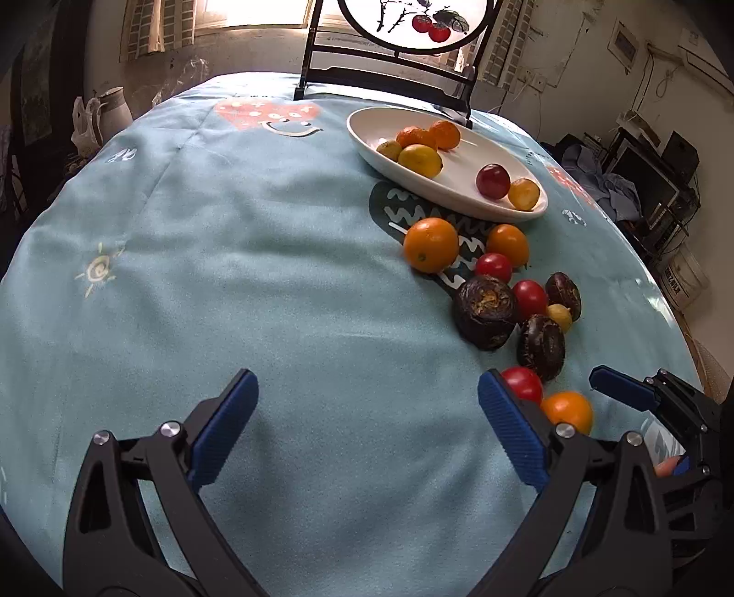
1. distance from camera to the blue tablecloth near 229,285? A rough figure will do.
About 151 millimeters
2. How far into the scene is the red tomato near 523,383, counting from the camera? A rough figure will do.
About 124 millimeters
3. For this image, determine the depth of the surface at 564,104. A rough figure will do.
About 955 millimeters
